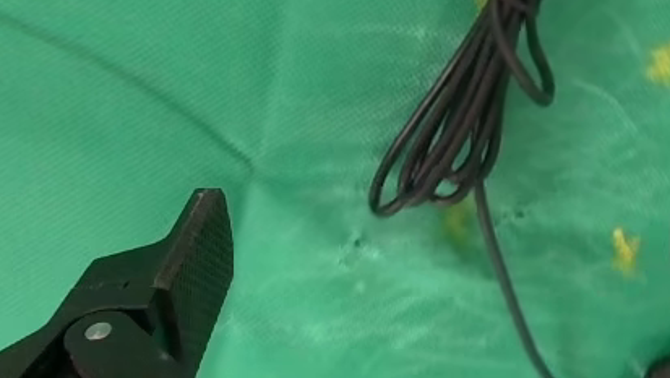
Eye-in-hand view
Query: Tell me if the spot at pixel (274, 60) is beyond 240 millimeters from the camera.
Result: No.
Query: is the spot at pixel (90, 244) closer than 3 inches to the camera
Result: No.
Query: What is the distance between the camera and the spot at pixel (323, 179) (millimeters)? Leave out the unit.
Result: 185
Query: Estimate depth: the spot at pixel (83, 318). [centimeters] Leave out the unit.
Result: 10.8
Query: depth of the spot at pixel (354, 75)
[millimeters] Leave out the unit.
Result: 181
